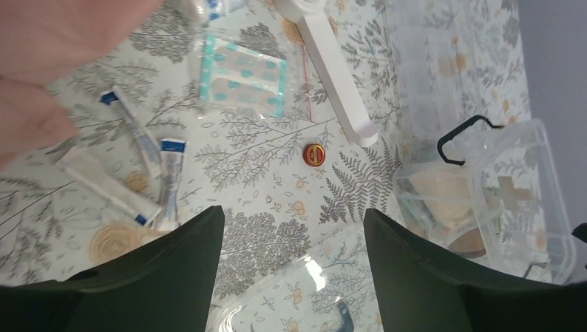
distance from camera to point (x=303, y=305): 0.352 m
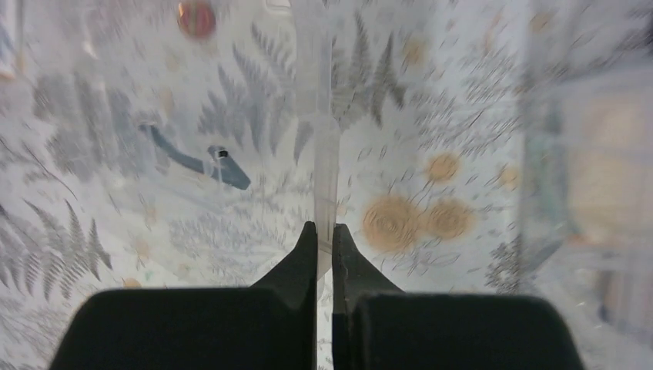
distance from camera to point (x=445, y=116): 0.227 m
